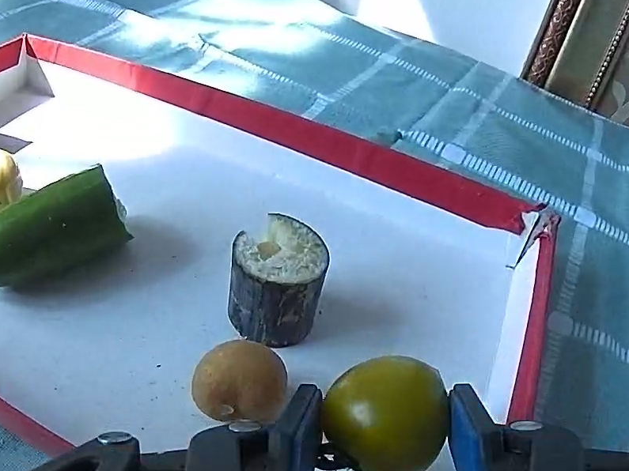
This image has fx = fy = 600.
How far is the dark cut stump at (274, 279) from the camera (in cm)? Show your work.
Physical span ≈ 3.2 cm
Edge pixels: (230, 269), (321, 291)
Span in the image = √((321 − 230)² + (291 − 269)²) = 94 px
Depth = focal length × physical span ÷ span in the image = 600 × 3.2 ÷ 94 = 20.4 cm
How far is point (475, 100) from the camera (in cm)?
43.9
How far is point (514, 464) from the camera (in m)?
0.093
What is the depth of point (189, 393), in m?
0.192
